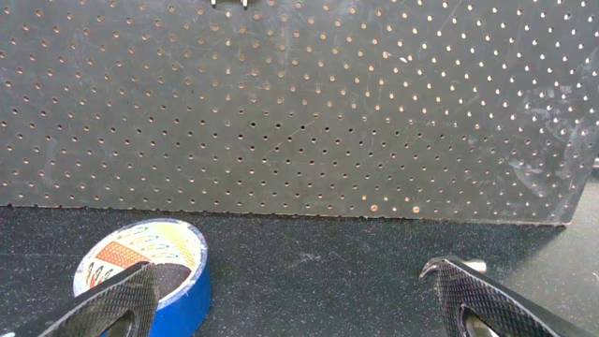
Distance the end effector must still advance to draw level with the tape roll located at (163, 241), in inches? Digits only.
5
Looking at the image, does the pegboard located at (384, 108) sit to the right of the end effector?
Yes.
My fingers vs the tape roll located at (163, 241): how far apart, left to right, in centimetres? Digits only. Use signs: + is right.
-12
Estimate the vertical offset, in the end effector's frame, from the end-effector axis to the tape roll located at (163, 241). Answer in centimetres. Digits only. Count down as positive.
11
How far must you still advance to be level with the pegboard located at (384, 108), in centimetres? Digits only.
24
